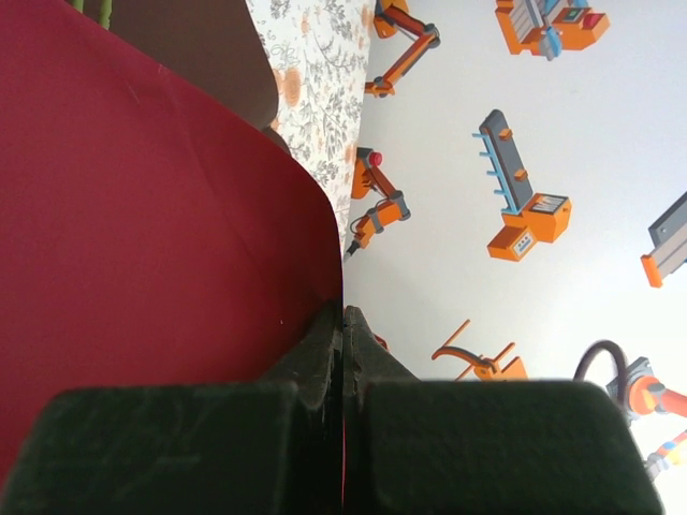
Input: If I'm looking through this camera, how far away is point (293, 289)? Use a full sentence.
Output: From the lens, point (293, 289) is about 159 mm away.
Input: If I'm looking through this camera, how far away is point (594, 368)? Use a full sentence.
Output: From the lens, point (594, 368) is about 692 mm away.
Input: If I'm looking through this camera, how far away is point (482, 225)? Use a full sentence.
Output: From the lens, point (482, 225) is about 719 mm away.
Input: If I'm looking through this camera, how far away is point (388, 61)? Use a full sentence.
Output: From the lens, point (388, 61) is about 731 mm away.
